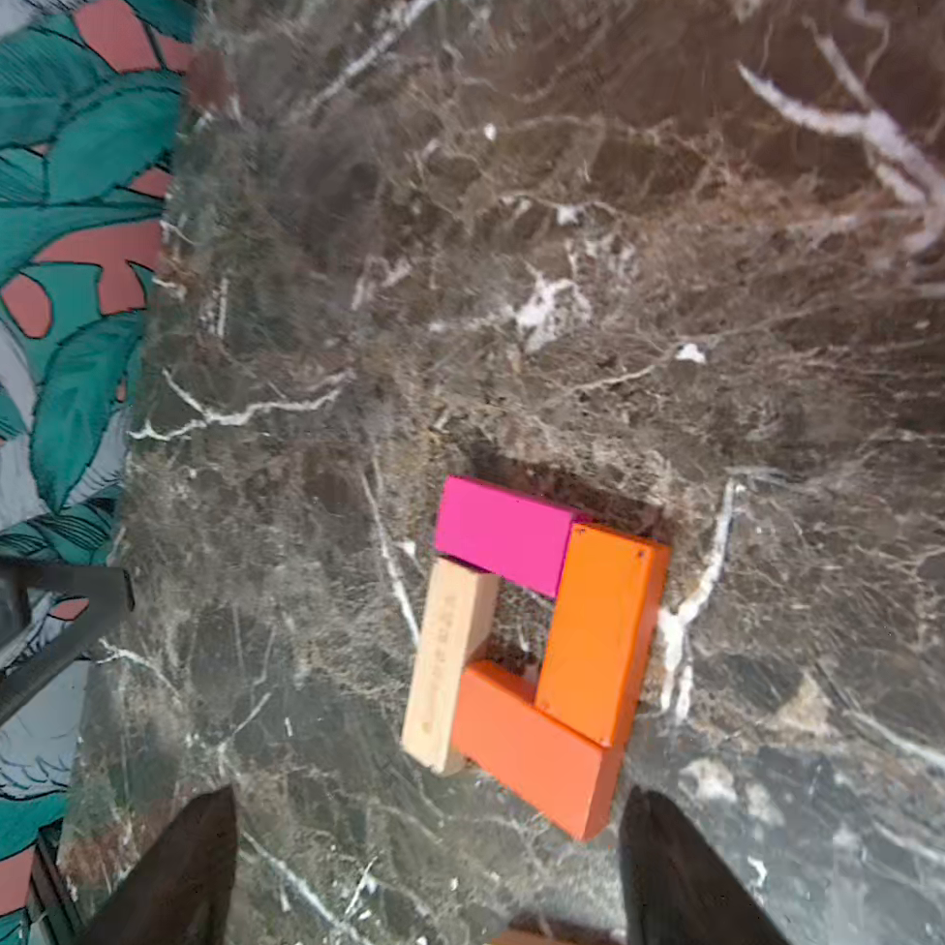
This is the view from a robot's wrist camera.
Tell me how long the orange block at (614, 577) is, end to end.
=> About 61 mm
Do you know how wide the orange block at (614, 577) is?
=> About 32 mm
Quick one: depth of the orange block at (614, 577)?
=> About 207 mm
Does the magenta block at (503, 529) measure wider than 10 mm across? Yes or no?
=> Yes
